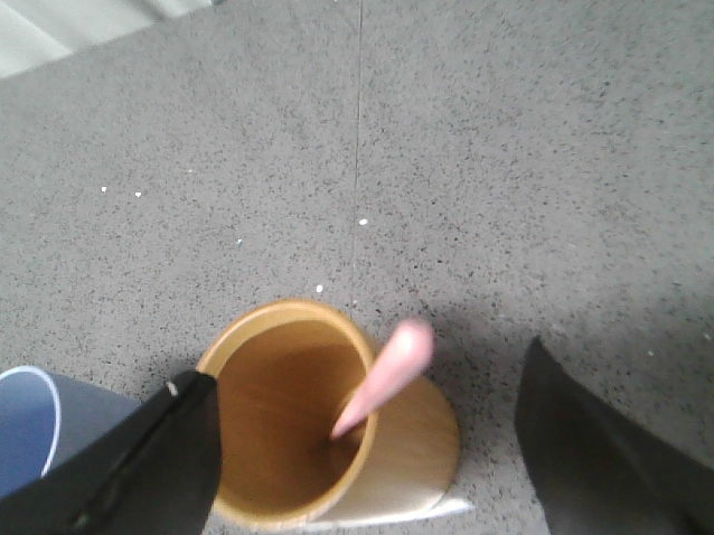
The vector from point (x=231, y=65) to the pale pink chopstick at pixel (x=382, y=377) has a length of 439 mm.
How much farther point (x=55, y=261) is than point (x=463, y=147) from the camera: 122 mm.
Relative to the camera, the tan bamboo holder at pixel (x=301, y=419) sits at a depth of 284 mm.
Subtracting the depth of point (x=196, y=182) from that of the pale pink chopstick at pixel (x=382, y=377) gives -324 mm.
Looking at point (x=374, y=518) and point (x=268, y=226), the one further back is point (x=268, y=226).
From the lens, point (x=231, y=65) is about 501 mm away.
